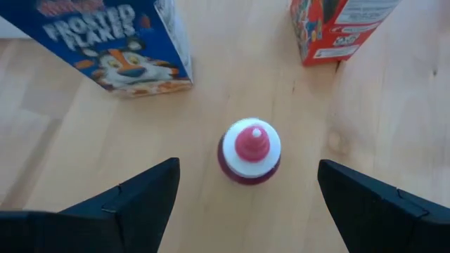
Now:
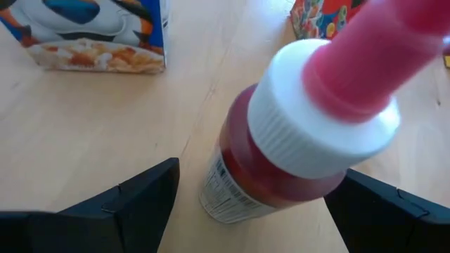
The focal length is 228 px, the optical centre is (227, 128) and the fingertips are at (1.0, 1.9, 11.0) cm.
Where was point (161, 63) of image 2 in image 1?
[189, 84]
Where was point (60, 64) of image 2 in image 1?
[129, 95]
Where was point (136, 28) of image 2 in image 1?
[169, 72]
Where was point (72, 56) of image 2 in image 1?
[135, 91]
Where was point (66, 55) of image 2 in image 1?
[132, 91]
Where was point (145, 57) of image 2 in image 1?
[178, 84]
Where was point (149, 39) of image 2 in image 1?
[178, 75]
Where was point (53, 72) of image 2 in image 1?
[125, 99]
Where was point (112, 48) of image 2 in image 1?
[157, 84]
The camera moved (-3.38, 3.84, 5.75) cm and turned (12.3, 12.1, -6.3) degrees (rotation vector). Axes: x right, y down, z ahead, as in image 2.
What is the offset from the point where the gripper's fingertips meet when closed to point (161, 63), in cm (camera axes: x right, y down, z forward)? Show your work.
In image 1: (189, 84)
Lens distortion: small
Without the rotation = (189, 84) rotated by (-12.3, -12.1, 6.3) degrees = (141, 126)
Disparity in y = 126 − 63 = 63 px
Pixels from centre = 126 − 128 = -2 px
Depth = (focal length × move down − pixels from centre × move ahead) ÷ disparity = (228 × 3.84 − (-2) × 5.75) ÷ 63 = (875.52 − (-11.5)) ÷ 63 = 887.02 ÷ 63 = 14.1 cm
Right of the camera = (x − centre x) × depth ÷ focal length = (161 − 227) × 14.1 ÷ 228 = -4.1 cm
Down from the camera = (y − centre y) × depth ÷ focal length = (63 − 128) × 14.1 ÷ 228 = -4.0 cm
Offset = (right, down, depth) − fingertips = (-4.1, -4.0, 14.1) − (1.0, 1.9, 11.0) = (-5.1, -5.9, 3.1) cm
Between the fingers? no
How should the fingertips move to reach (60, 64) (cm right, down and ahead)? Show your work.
In image 1: (129, 95)
Lens distortion: small
Without the rotation = (129, 95) rotated by (-12.3, -12.1, 6.3) degrees = (69, 129)
Disparity in y = 129 − 64 = 65 px
Pixels from centre = 129 − 128 = 1 px
Depth = (focal length × move down − pixels from centre × move ahead) ÷ disparity = (228 × 3.84 − 1 × 5.75) ÷ 65 = (875.52 − 5.75) ÷ 65 = 869.77 ÷ 65 = 13.4 cm
Right of the camera = (x − centre x) × depth ÷ focal length = (60 − 227) × 13.4 ÷ 228 = -9.8 cm
Down from the camera = (y − centre y) × depth ÷ focal length = (64 − 128) × 13.4 ÷ 228 = -3.8 cm
Offset = (right, down, depth) − fingertips = (-9.8, -3.8, 13.4) − (1.0, 1.9, 11.0) = (-10.8, -5.7, 2.4) cm
Between the fingers? no
